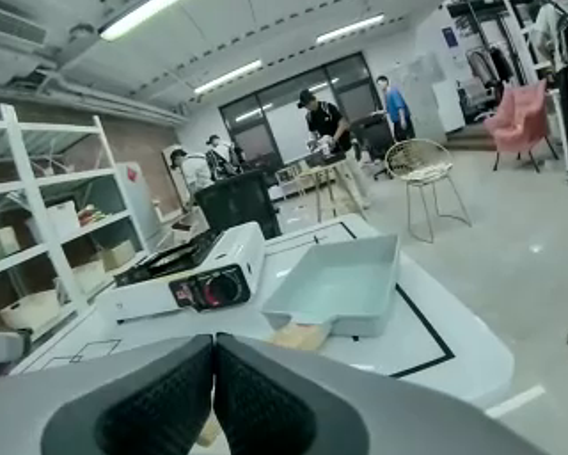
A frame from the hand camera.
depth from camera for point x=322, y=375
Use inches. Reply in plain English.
From the viewpoint of this photo, point x=322, y=375 is 3.1in away.

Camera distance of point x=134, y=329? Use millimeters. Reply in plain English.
Seen from the camera, point x=134, y=329 lies at a depth of 461mm.

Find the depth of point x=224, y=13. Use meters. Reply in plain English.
Relative to the camera, point x=224, y=13 sits at a depth of 2.660m.

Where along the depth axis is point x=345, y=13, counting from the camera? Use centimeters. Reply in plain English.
The distance from the camera to point x=345, y=13 is 372.6cm.

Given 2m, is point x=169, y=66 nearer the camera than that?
No

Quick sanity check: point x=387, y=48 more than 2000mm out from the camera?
Yes

